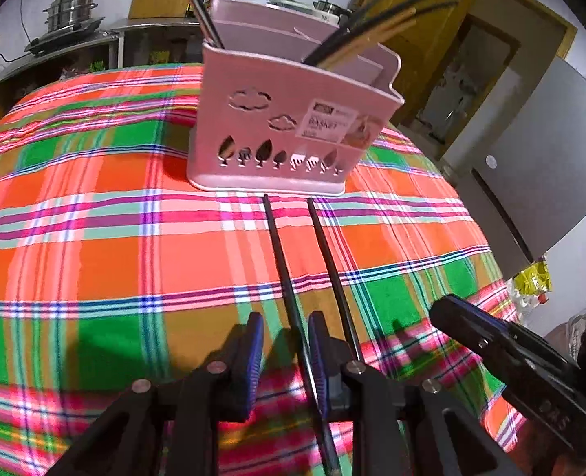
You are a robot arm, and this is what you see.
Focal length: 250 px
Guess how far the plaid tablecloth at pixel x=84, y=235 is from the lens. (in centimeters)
approx. 12.2 centimeters

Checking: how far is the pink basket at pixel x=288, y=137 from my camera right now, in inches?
approx. 6.6 inches

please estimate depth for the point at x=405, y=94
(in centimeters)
approx. 151.4 centimeters

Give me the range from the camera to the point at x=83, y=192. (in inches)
approx. 5.4 inches

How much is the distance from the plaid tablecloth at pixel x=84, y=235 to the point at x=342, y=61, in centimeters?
approx. 19.6 centimeters

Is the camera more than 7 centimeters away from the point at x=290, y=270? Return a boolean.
true

